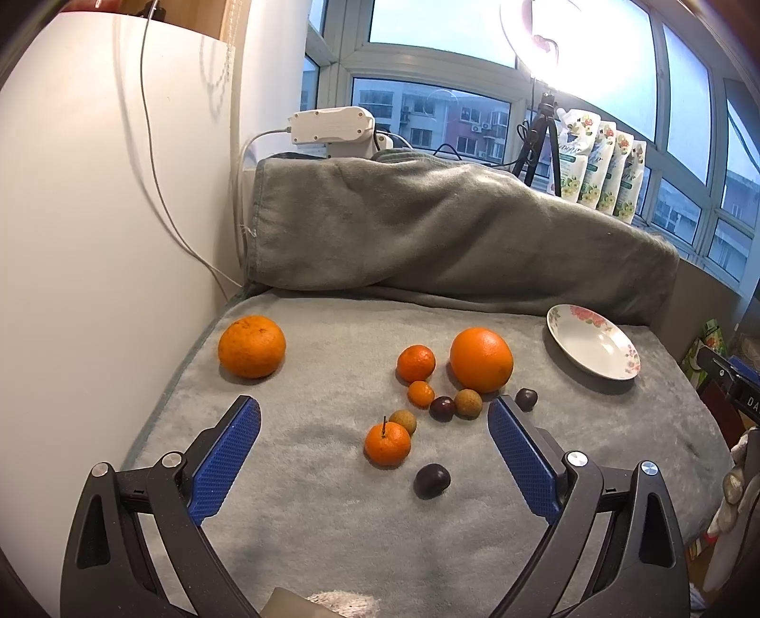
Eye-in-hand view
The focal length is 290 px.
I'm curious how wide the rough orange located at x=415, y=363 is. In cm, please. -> ~4.0 cm
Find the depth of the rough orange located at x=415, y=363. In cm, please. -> ~28.9 cm
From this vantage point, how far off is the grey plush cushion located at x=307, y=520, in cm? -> ~17.1 cm
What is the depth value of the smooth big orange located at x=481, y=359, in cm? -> ~27.7 cm
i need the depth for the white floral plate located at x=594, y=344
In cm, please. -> ~37.2 cm
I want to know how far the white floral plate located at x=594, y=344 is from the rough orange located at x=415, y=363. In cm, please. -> ~32.5 cm
